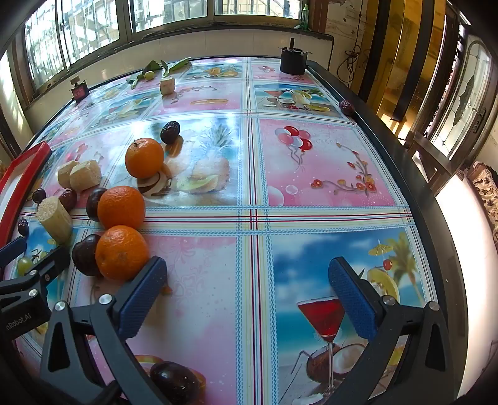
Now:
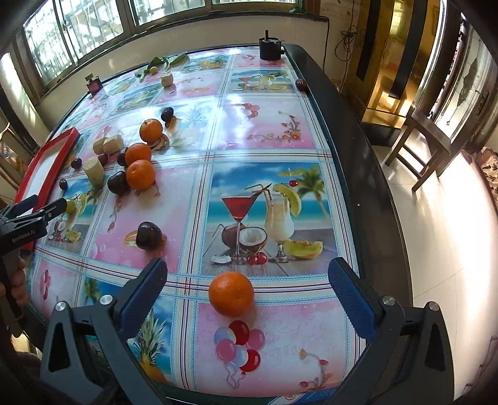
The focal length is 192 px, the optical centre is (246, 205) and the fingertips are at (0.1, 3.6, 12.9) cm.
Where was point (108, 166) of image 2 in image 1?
[77, 211]
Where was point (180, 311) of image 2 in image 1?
out of view
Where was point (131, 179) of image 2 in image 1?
[105, 262]
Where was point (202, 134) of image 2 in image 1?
[234, 171]
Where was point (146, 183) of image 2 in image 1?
[133, 270]
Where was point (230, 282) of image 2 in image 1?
out of view
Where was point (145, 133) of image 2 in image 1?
[135, 163]
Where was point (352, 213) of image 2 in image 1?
[440, 292]
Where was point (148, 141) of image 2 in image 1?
[140, 176]
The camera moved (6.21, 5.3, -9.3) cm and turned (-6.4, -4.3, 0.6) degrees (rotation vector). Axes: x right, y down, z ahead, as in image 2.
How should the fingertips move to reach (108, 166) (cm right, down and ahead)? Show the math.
Match in image 1: (77, 211)
Lens distortion: too large to triangulate
Depth ≈ 23.5 cm
Right of the camera ≈ -21.4 cm
Down from the camera ≈ -6.0 cm
Offset = (right, down, depth) - fingertips = (-21.4, -6.0, 23.5) - (0.1, 3.6, 12.9) = (-21.5, -9.6, 10.6) cm
Is that point where the fingertips would close? no
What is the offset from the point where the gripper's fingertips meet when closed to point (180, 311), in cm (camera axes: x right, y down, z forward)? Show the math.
Match in image 1: out of view, so can't triangulate
Depth ≈ 13.6 cm
Right of the camera ≈ -5.6 cm
Down from the camera ≈ 8.9 cm
Offset = (right, down, depth) - fingertips = (-5.6, 8.9, 13.6) - (0.1, 3.6, 12.9) = (-5.7, 5.3, 0.7) cm
Is that point where the fingertips would close? no
